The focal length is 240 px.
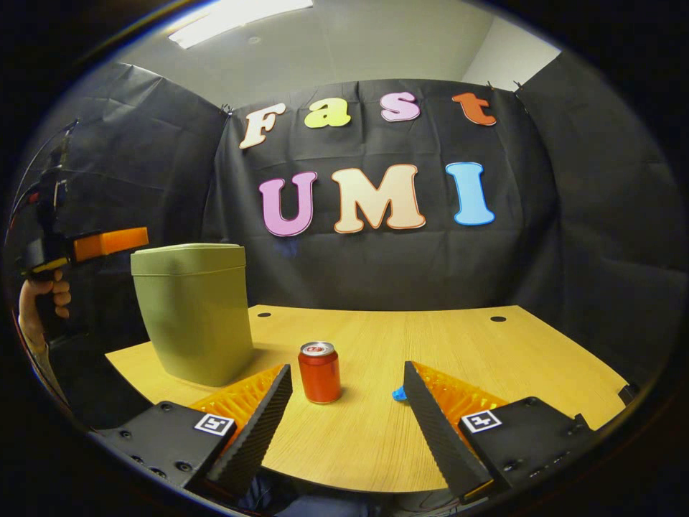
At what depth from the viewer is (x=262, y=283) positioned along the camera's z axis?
101.1 cm

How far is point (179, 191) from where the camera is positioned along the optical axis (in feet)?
2.988

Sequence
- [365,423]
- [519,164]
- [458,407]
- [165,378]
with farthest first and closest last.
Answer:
[519,164], [165,378], [365,423], [458,407]

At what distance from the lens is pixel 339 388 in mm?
291

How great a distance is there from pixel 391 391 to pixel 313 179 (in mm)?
908

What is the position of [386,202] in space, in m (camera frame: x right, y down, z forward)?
(0.157, -0.241, 0.859)

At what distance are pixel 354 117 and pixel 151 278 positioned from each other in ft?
3.545

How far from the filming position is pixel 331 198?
0.920 meters

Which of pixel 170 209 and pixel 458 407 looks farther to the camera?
pixel 170 209

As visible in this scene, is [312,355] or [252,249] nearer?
[312,355]

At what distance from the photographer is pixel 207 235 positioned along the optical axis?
1023 mm

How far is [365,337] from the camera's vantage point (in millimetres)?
552

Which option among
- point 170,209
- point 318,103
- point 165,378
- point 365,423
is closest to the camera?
point 365,423

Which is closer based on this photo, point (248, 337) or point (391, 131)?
point (248, 337)

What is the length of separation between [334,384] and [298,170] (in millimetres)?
965

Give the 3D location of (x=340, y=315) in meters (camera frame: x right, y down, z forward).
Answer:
(-0.012, 0.214, 0.766)

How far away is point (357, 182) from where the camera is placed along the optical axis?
0.891 meters

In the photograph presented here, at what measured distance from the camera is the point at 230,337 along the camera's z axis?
1.208 feet

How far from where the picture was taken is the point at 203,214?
1.051 meters

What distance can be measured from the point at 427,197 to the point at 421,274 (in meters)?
0.327

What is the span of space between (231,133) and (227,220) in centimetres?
64.8

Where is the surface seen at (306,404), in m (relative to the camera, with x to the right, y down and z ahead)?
(-0.056, 0.237, 0.276)

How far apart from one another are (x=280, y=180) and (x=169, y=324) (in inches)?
34.42
